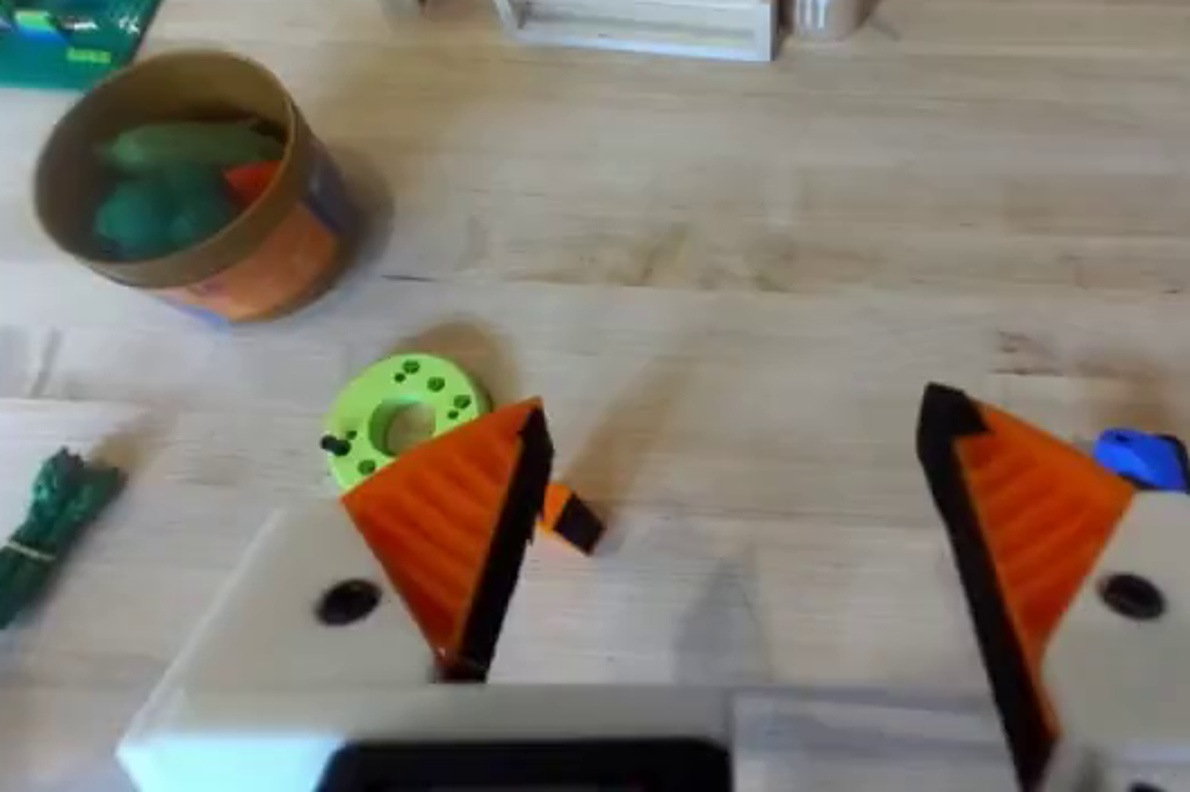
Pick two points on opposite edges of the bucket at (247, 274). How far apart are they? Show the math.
True size ≈ 15.8 cm
Opposite edges: (110, 77), (270, 317)
Size in the image = √((270 − 110)² + (317 − 77)²) = 288 px
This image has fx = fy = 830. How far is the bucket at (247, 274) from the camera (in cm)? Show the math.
Distance from the camera = focal length × true size ÷ size in the image = 830 × 15.8 ÷ 288 = 45.5 cm
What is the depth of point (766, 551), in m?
0.45
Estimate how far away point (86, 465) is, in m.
0.47
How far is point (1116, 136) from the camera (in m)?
0.53
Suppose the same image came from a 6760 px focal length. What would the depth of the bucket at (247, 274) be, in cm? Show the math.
Distance from the camera = focal length × true size ÷ size in the image = 6760 × 15.8 ÷ 288 = 370.9 cm
